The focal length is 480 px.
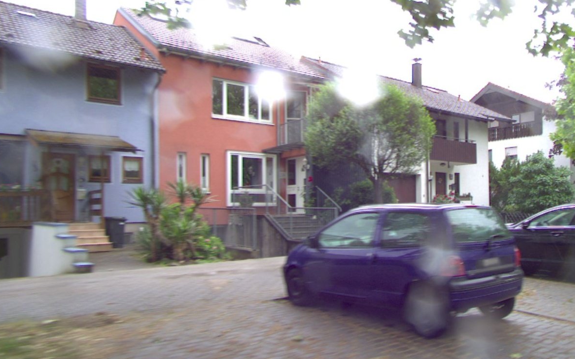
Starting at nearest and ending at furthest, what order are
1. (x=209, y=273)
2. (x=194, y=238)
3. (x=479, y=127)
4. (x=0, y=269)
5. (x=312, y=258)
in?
(x=312, y=258)
(x=209, y=273)
(x=194, y=238)
(x=0, y=269)
(x=479, y=127)

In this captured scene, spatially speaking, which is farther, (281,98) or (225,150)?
(281,98)

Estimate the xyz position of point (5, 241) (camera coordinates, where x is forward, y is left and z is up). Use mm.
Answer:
(17452, 9516, -2046)

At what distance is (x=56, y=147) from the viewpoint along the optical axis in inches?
623

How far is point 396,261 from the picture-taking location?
17.8 ft

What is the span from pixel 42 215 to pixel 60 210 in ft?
3.78

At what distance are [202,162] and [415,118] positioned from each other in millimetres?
8602

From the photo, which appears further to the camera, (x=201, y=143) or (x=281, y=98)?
(x=281, y=98)

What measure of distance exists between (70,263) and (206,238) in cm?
402

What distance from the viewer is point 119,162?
662 inches

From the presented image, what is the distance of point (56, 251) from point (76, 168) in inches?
196

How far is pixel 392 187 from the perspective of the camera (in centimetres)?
1824

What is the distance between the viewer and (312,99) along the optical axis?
17.2 meters

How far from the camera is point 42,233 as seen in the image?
13489 millimetres

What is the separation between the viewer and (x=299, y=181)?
19.6 meters

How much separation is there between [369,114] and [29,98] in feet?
33.7

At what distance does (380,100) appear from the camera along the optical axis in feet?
50.6

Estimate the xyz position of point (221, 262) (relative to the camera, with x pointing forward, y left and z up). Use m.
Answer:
(10.92, 1.45, -1.79)

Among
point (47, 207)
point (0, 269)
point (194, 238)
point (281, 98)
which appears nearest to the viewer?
point (194, 238)

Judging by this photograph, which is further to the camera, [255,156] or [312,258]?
[255,156]

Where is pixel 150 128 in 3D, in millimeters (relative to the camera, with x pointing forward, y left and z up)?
(17440, 4693, 1676)

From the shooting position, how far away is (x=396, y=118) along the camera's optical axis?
51.3 ft

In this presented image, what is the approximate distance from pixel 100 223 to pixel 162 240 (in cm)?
381
